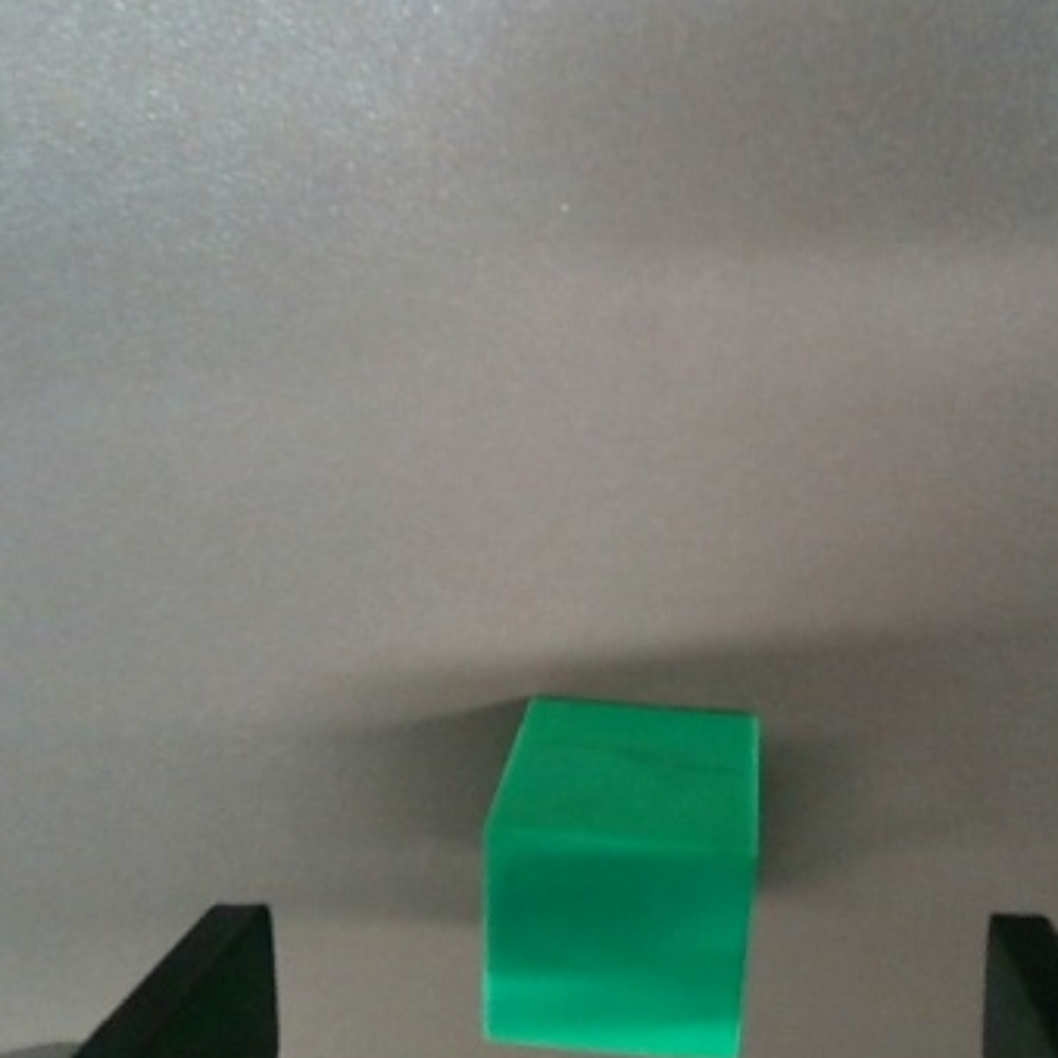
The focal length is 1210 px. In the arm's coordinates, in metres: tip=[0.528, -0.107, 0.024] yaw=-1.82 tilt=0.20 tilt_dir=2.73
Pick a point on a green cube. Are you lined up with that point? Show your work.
Green cube: at (622, 875)
Going straight down, the gripper lands at: (632, 988)
Error right in the picture ≈ 0.001 m
Error up in the picture ≈ 0.025 m
Picture right, in the arm's axes = (cos(yaw), sin(yaw)) = (cos(-1.82), sin(-1.82)) = (-0.247, -0.969)
Picture up, in the arm's axes = (-sin(yaw), cos(yaw)) = (0.969, -0.247)
Move = error right * picture right + error up * picture up = 0.001 * (-0.247, -0.969) + 0.025 * (0.969, -0.247) = (0.024, -0.007) m
Target = tip + move = (0.528, -0.107) + (0.024, -0.007) = (0.552, -0.114) m
Length of the move = sqrt(0.024^2 + (-0.007)^2) = 0.025 m
Lined up (within 0.02 m)? 0.025 >= 0.02, so no
